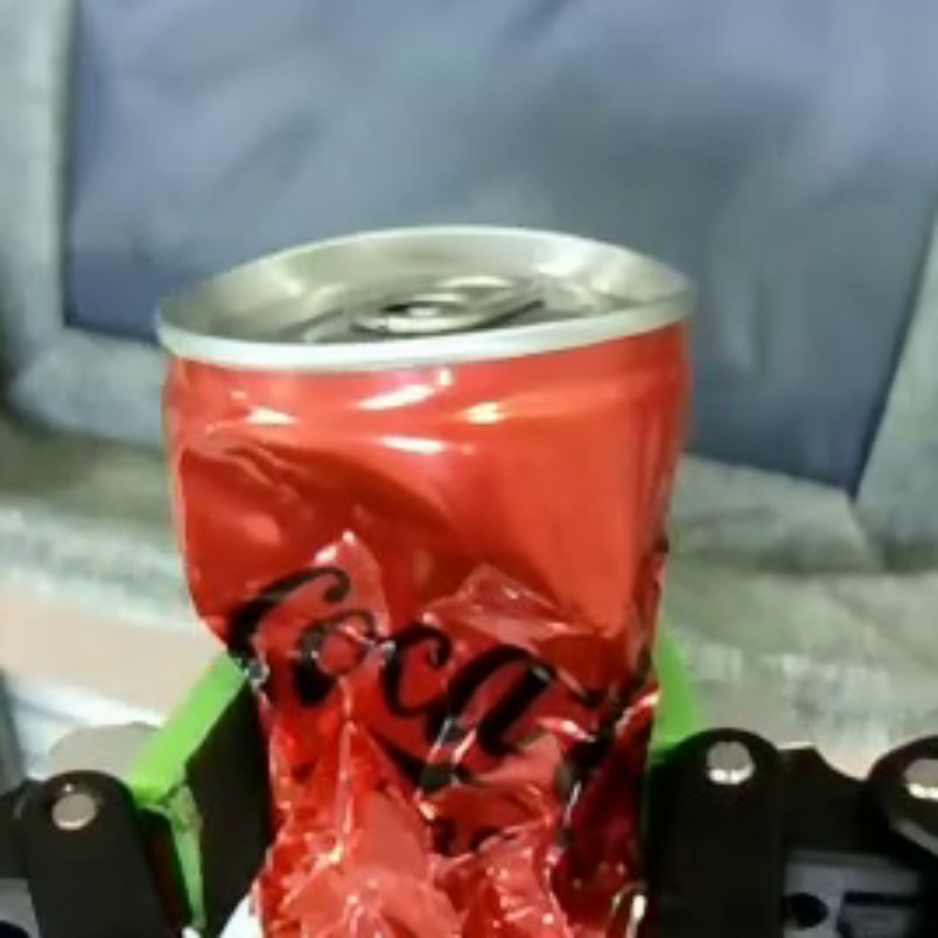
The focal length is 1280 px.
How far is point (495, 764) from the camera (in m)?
0.129
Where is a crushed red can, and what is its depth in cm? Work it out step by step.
Position in the image: (428, 421)
Endpoints: (225, 642), (652, 642)
Span in the image = 652 - 225 = 427 px
Real span ~ 4.6 cm
Depth = focal length * real span / span in the image = 1280 * 4.6 / 427 = 13.8 cm
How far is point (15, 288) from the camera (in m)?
0.321
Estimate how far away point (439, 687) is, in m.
0.129
